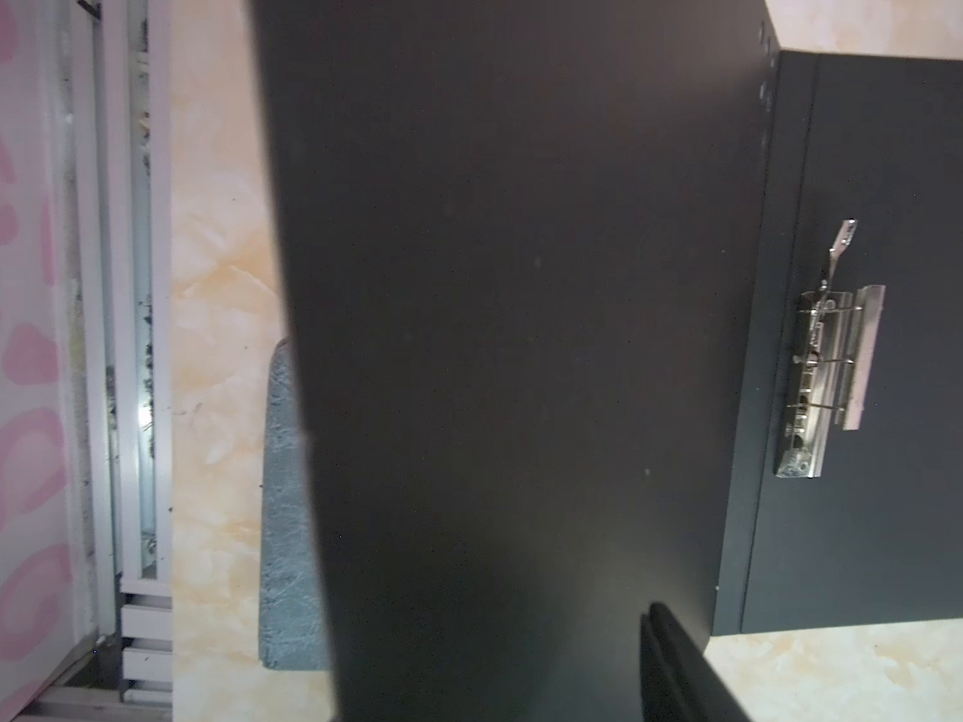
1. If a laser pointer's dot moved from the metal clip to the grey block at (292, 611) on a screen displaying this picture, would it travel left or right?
Left
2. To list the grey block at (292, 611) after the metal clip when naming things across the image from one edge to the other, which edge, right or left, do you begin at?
Right
